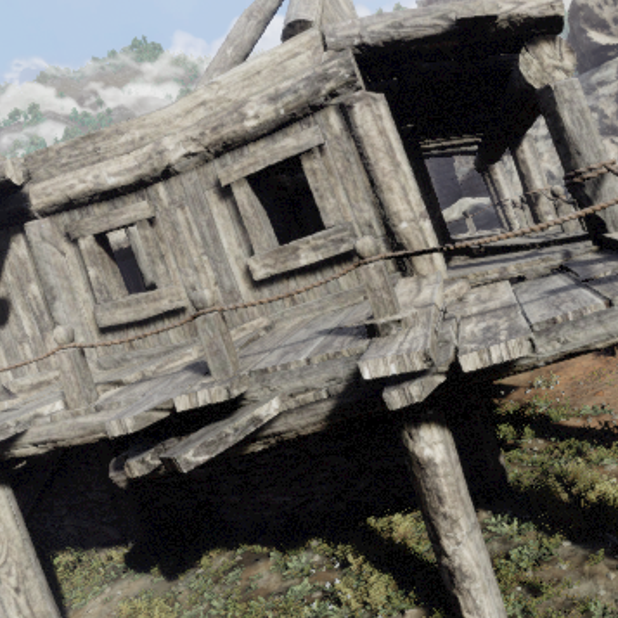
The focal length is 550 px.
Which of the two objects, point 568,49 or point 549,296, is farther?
point 568,49

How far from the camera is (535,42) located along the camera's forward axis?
19.8 feet

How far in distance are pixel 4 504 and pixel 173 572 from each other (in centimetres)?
228

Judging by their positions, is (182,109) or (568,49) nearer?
(568,49)

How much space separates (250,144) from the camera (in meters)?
6.81

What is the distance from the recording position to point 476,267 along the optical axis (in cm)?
727

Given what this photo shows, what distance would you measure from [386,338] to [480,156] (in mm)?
10829

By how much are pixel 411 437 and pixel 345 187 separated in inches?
128

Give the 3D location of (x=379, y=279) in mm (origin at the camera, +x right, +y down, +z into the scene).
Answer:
(560, -221, 4394)

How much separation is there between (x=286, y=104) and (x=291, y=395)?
3627mm

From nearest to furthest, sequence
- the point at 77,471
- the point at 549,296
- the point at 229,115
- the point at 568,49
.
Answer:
1. the point at 549,296
2. the point at 568,49
3. the point at 229,115
4. the point at 77,471

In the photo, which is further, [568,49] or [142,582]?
[142,582]

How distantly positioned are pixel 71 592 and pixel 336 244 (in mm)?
5964

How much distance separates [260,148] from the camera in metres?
6.60

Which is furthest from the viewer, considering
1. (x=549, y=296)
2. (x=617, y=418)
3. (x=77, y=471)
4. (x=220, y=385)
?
(x=77, y=471)

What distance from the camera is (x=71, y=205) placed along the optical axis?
298 inches

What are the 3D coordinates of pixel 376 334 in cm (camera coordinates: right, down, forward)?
(53, 21, 436)

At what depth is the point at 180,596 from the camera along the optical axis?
6.37 meters

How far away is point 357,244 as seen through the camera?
4.43 metres

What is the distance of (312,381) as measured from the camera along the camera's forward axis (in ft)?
14.5

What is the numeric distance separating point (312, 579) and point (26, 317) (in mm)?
5361

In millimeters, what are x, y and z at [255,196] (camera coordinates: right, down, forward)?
(-659, -1362, 6911)

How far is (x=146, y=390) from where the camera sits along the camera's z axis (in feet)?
16.6
